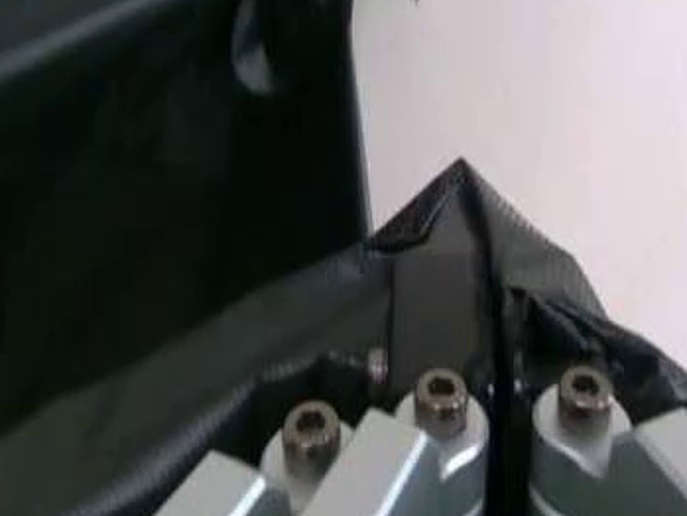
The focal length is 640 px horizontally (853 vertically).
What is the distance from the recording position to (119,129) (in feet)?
0.97

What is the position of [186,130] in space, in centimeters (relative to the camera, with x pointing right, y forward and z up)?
(-7.5, 32.2, 4.7)

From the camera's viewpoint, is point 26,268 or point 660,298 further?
point 660,298

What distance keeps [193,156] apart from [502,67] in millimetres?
241

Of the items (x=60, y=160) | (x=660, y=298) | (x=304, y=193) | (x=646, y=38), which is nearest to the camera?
(x=60, y=160)

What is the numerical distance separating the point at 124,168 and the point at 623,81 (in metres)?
0.42

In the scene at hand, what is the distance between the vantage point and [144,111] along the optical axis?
29.9 cm

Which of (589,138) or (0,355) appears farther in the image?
(589,138)

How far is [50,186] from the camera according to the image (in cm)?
28.5

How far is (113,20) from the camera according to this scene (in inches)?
10.54

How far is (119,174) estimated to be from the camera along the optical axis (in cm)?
30.7

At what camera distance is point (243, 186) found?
352mm

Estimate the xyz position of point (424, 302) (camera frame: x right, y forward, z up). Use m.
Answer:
(0.015, 0.113, -0.006)

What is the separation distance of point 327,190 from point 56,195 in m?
0.14

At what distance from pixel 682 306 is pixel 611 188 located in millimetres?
327

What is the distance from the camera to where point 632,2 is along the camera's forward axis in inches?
19.33

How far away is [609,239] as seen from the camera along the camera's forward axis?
25.99 inches

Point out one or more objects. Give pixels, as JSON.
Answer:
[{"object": "black film", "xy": [469, 257]}]
